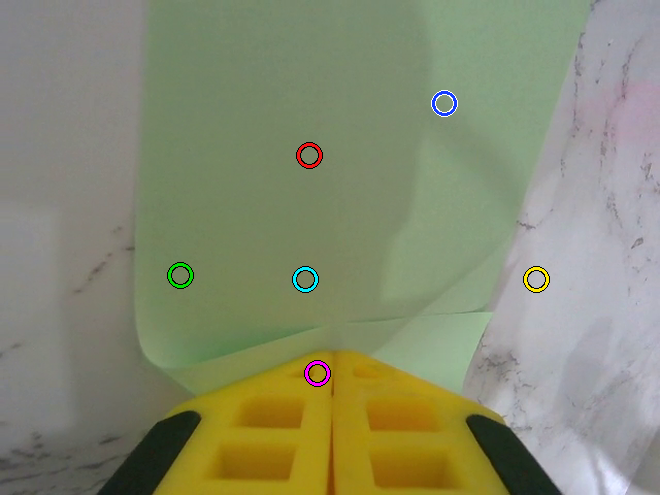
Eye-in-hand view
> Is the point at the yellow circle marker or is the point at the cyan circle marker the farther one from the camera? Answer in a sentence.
The point at the yellow circle marker is further.
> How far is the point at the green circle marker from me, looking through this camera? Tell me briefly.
Close to 0.06 m.
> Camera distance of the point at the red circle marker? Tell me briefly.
Estimated at 0.07 m.
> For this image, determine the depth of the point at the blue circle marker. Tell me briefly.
Around 0.09 m.
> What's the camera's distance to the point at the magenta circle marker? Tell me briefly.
0.08 m or so.
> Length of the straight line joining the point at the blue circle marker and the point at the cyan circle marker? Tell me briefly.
Somewhere around 0.05 m.
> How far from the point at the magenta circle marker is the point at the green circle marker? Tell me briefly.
Approximately 0.03 m.
